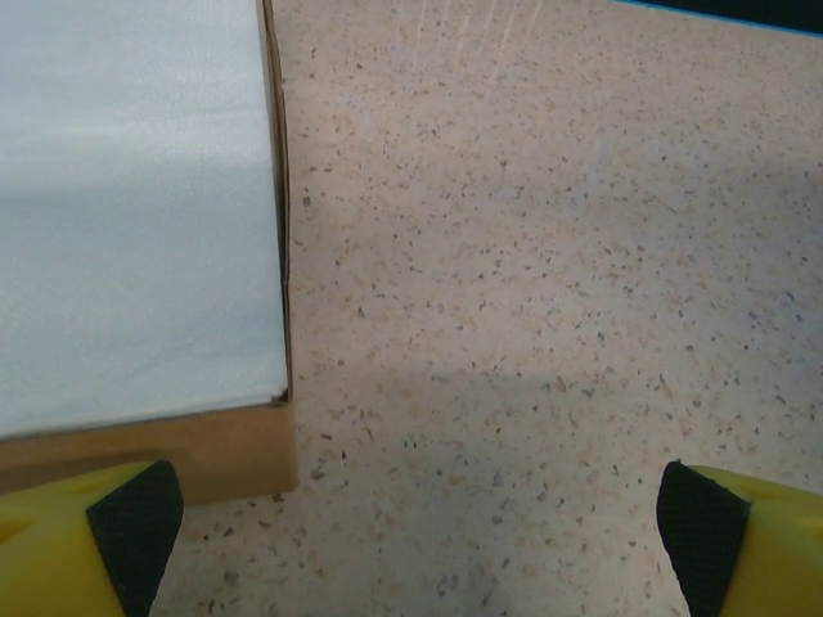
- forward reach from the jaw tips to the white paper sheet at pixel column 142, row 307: 0.02 m
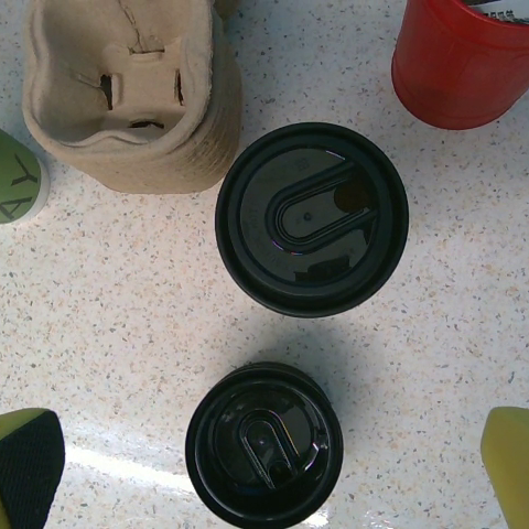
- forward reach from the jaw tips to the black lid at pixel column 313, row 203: 0.11 m
